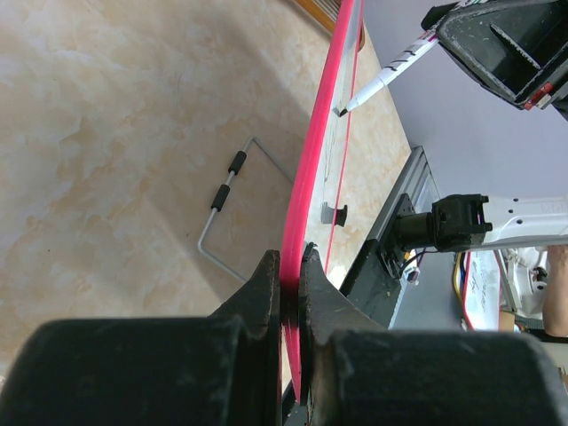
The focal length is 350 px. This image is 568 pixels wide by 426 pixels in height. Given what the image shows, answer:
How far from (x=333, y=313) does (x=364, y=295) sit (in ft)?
1.480

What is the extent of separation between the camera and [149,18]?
0.302m

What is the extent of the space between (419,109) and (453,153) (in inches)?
5.26

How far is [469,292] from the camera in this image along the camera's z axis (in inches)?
34.79

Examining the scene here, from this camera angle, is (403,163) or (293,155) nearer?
(293,155)

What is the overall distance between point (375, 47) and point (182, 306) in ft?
2.340

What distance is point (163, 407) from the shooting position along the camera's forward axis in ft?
0.116

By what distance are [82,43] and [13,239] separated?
0.150 meters

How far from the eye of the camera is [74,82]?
244 mm

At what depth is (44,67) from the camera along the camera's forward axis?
0.758 feet

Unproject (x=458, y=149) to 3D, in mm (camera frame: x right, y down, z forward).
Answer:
(398, -150, 808)

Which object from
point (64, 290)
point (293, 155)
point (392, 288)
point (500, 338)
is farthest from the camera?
point (392, 288)

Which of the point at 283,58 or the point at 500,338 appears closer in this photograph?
the point at 500,338

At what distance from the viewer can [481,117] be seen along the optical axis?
0.746 metres

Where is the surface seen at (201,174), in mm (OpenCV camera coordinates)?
(-81, -36, 319)

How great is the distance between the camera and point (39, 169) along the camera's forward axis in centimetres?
22.0

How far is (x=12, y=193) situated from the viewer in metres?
0.207

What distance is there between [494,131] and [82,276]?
81.7 cm

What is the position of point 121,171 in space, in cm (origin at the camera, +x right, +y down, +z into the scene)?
(-12.7, -3.2, 26.1)

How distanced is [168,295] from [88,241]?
0.074 m

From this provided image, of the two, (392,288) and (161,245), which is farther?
(392,288)

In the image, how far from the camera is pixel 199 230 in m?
0.309

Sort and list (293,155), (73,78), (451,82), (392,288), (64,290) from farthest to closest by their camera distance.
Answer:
(451,82)
(392,288)
(293,155)
(73,78)
(64,290)
